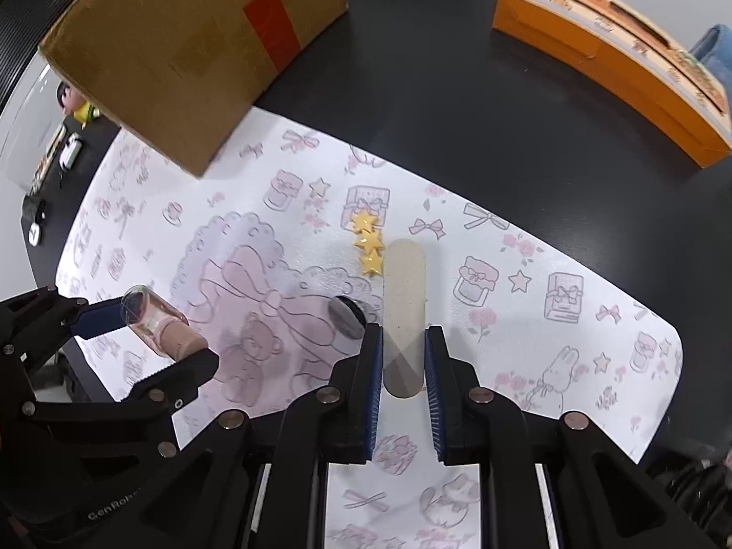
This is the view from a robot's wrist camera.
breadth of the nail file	0.7 inches
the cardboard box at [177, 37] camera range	6.3 inches
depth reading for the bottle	4.8 inches
